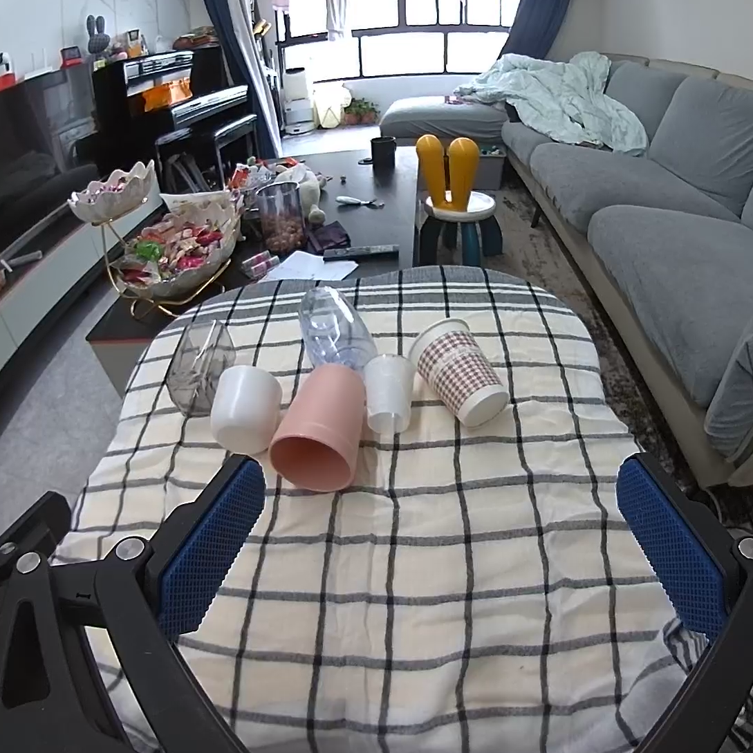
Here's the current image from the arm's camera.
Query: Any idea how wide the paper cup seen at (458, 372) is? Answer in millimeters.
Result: Best guess: 59 mm.
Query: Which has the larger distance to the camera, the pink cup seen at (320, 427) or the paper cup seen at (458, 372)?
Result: The paper cup is further.
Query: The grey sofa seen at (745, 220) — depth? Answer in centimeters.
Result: Estimated at 112.2 cm.
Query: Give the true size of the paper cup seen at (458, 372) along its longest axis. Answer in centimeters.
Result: Roughly 10.6 cm.
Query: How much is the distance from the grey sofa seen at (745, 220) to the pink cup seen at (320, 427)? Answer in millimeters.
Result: approx 1446 mm
